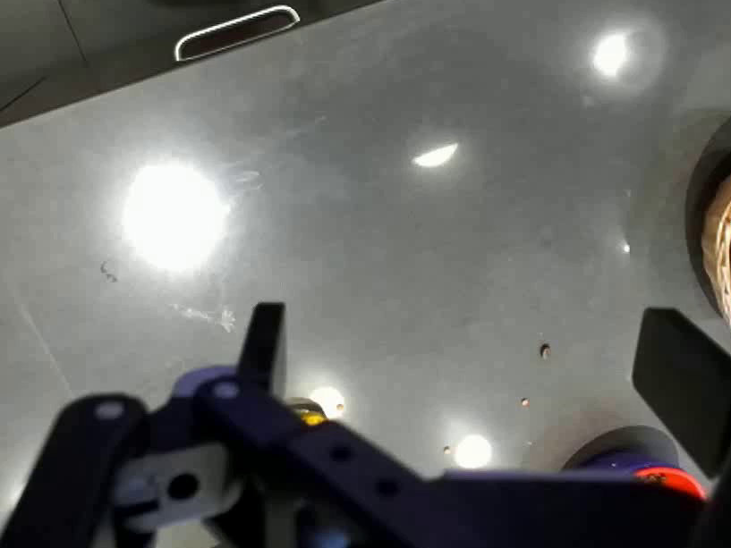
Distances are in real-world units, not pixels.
Question: Now find how far the spot at pixel (711,362) is from the spot at pixel (21,350). Round it.
Answer: 0.42 m.

Question: Camera distance of the spot at pixel (711,362)? Round it.
Answer: 0.14 m.

Question: Under 0.7 m from the camera, the spot at pixel (21,350)? (yes/no)
Answer: Yes.

Question: How far from the spot at pixel (688,542) is the spot at pixel (463,448)? Round it.
Answer: 0.51 m.

